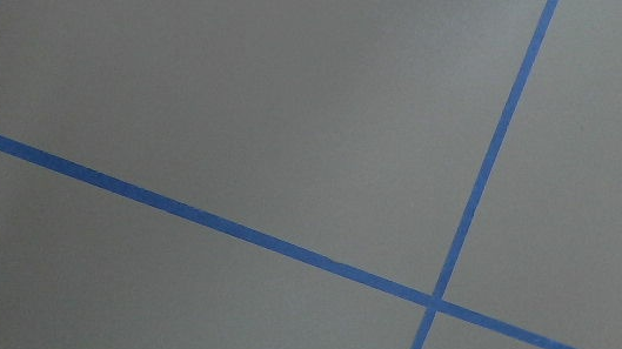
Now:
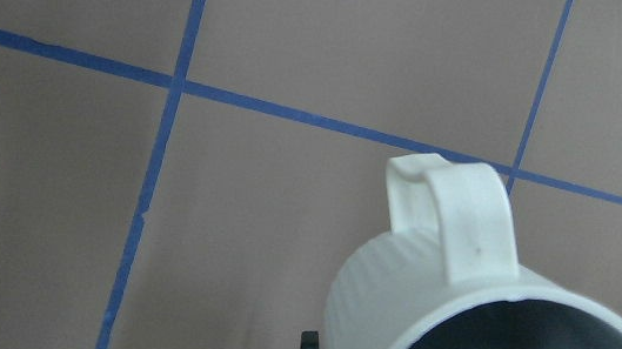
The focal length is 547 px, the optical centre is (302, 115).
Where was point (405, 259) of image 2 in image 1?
out of view
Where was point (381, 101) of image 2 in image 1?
[620, 332]
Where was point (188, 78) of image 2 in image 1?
[444, 298]
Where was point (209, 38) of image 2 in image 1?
[468, 263]
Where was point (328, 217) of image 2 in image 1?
out of view
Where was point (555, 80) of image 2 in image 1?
out of view
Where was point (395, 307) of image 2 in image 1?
out of view
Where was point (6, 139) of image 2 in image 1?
[294, 342]
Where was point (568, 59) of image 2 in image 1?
out of view
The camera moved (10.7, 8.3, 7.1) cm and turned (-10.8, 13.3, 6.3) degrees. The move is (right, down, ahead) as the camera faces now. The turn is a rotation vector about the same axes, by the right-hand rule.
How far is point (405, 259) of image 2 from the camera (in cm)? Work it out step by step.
Same point in image 1: out of view, so can't triangulate
Depth ≈ 18.7 cm
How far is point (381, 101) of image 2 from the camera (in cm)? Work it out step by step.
Same point in image 1: (620, 332)
Lens distortion: small
Without the rotation = (620, 332) rotated by (10.8, -13.3, -6.3) degrees = (471, 181)
Parallax in x = 471 − 381 = 90 px
Pixels from centre = 471 − 302 = 169 px
Depth = (focal length × move right − pixels from centre × move ahead) / parallax = (547 × 10.7 − 169 × 7.1) / 90 = (5852.9 − 1199.9) / 90 = 4653 / 90 = 51.7 cm
